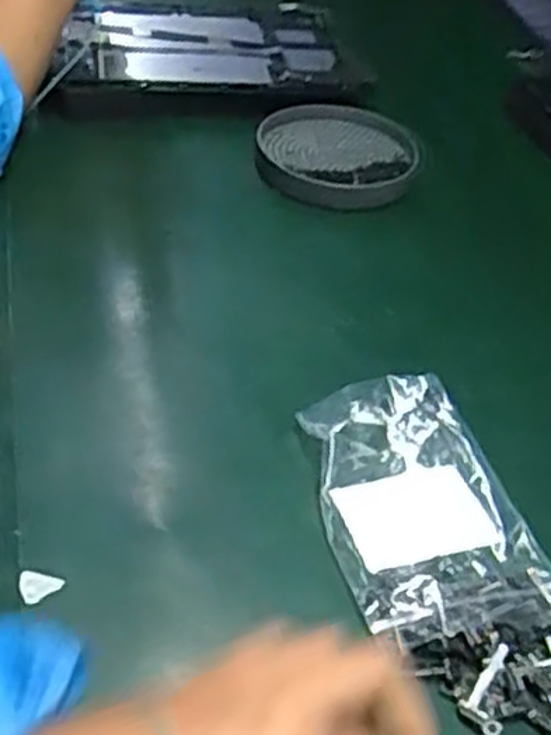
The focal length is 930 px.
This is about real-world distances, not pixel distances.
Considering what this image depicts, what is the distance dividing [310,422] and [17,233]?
247 mm

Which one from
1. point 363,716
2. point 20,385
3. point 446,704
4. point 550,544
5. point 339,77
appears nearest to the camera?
point 363,716

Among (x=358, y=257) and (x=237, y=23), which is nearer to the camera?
(x=358, y=257)

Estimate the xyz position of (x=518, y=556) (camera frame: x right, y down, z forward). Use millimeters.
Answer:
(113, 88, 436)

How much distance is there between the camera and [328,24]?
0.818 m

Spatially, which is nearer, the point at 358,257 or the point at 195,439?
the point at 195,439

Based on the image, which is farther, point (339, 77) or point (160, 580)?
point (339, 77)

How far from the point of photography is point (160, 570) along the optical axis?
15.83 inches

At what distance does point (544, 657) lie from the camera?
0.393 m

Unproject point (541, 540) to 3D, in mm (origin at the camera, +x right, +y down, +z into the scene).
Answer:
(127, 83, 447)

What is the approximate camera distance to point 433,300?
566 mm

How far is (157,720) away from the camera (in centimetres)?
26.8

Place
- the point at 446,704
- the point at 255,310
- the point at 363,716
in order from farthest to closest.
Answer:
the point at 255,310
the point at 446,704
the point at 363,716

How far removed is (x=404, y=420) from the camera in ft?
1.548

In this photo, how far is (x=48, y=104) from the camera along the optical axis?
26.82 inches

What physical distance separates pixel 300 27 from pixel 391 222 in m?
0.273

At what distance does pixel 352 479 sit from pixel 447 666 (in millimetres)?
110

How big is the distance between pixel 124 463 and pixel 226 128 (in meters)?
0.329

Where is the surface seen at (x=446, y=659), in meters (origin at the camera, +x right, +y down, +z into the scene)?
(0.071, 0.122, 0.385)

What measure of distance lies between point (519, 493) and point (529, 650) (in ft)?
0.303

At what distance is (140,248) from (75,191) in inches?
2.93

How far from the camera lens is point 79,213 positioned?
2.023ft

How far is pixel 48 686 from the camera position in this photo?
28.2 centimetres
